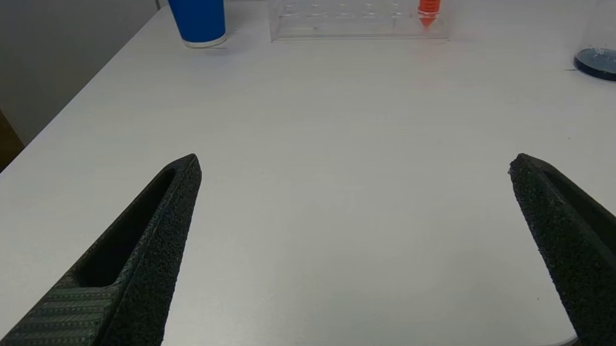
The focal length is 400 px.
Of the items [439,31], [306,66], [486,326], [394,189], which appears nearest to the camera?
[486,326]

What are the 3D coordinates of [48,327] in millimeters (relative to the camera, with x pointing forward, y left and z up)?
(67, 43, -26)

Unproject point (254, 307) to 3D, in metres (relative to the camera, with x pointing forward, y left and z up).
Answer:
(0.233, 0.031, -0.079)

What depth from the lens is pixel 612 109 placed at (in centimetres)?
37.9

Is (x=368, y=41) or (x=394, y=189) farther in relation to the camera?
(x=368, y=41)

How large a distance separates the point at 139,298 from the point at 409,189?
0.25 meters

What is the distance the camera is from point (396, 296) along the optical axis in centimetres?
23.4

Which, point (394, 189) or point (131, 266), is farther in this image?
point (394, 189)

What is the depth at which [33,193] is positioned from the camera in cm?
32.1

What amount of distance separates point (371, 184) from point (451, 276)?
0.10m

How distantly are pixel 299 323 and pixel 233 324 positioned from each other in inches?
1.48

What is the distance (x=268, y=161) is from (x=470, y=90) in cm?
23.7

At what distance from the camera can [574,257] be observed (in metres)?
0.09

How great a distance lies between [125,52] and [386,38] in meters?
0.35

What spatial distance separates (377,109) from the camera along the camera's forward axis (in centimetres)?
39.5

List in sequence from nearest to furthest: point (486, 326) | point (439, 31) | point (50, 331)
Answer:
point (50, 331), point (486, 326), point (439, 31)

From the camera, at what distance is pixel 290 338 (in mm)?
217

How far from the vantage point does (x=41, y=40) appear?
78.7 centimetres

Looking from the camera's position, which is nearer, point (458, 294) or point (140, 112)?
point (458, 294)

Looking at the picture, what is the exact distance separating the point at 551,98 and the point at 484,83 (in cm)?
6.9

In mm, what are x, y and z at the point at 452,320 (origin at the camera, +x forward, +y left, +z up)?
(220, -83, -84)

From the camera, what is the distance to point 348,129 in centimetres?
37.0

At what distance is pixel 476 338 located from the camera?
21.0 cm
